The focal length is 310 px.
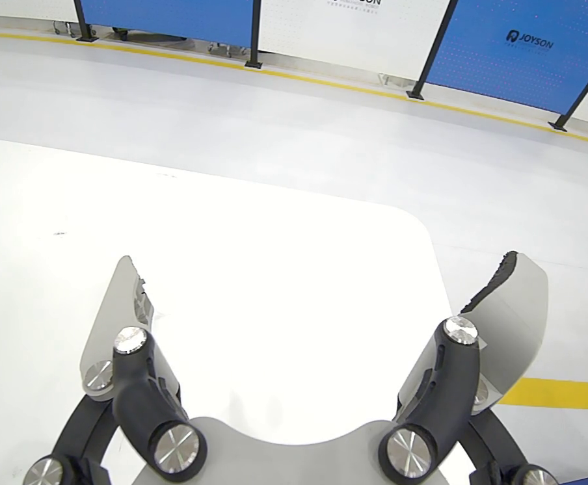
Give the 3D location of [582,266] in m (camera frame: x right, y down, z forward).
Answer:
(1.517, 0.133, 1.516)

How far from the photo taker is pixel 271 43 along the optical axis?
2403mm

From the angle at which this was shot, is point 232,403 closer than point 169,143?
Yes

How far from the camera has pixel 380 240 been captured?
15.43 inches

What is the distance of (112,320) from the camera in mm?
93

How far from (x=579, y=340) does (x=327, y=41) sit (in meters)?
2.488

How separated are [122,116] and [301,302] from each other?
1902mm

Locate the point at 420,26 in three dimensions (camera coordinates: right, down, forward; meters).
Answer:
(0.935, -1.637, 2.235)

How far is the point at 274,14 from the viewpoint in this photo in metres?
2.252

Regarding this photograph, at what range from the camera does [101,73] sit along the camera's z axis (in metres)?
2.082

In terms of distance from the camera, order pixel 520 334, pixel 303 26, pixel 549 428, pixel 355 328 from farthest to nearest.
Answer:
pixel 303 26 > pixel 549 428 > pixel 355 328 > pixel 520 334

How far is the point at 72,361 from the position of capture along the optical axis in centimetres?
25.4

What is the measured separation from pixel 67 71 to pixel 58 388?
2561 mm

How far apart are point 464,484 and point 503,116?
335.9 centimetres

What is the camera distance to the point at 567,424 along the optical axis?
3.338 ft

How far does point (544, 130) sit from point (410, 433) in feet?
11.925

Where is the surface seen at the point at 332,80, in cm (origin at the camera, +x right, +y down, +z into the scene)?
(28.6, -134.8, 256.6)

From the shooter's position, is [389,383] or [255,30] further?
[255,30]

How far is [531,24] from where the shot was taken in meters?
2.164

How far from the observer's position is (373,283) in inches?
13.55

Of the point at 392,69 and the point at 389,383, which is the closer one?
the point at 389,383

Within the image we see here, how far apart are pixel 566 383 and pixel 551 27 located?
2.638 meters

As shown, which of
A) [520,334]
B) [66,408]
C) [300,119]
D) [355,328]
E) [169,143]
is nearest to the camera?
[520,334]
